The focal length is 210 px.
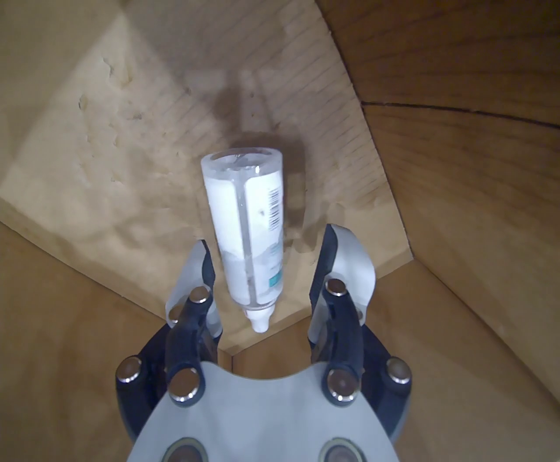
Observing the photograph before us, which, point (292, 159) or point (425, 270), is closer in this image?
point (292, 159)

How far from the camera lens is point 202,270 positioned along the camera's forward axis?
0.327ft

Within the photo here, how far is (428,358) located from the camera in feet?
0.471

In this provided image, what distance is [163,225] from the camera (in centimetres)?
14.3

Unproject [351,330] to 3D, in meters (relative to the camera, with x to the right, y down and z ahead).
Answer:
(0.027, 0.033, 0.071)

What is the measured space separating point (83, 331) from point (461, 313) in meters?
0.265

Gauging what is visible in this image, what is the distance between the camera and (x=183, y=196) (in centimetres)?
13.3

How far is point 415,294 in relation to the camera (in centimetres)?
17.4

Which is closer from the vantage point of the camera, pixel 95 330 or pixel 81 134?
pixel 81 134

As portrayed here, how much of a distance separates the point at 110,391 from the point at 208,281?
0.353 feet

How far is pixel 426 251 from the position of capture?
6.20 inches

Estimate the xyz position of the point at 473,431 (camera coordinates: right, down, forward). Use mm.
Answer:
(118, 115, 107)

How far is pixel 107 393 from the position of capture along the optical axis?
126 mm

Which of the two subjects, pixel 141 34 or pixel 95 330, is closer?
pixel 141 34

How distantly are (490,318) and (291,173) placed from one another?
0.155 m

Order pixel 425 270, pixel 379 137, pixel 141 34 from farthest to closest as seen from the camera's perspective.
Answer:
pixel 425 270 → pixel 379 137 → pixel 141 34

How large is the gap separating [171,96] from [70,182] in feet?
0.257

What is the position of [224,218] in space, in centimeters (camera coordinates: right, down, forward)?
(-2.2, -0.6, 9.7)

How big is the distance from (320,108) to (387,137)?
0.039m

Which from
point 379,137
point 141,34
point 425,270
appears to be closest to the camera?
point 141,34

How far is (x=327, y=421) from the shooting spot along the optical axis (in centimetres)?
5.1

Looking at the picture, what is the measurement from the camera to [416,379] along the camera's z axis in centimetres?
14.0

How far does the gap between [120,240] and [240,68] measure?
131 millimetres
